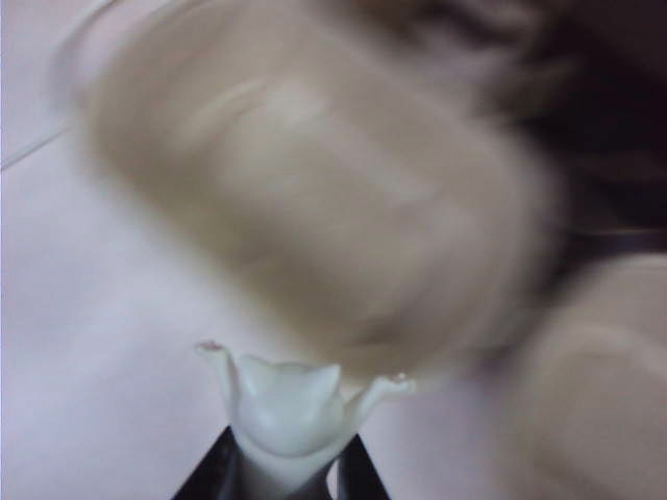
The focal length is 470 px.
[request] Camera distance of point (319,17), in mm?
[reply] 194
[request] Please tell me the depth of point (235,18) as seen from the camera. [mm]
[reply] 210
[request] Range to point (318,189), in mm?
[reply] 225
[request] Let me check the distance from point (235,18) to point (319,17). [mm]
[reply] 42
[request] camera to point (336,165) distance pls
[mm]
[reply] 228
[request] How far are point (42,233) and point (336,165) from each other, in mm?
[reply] 142
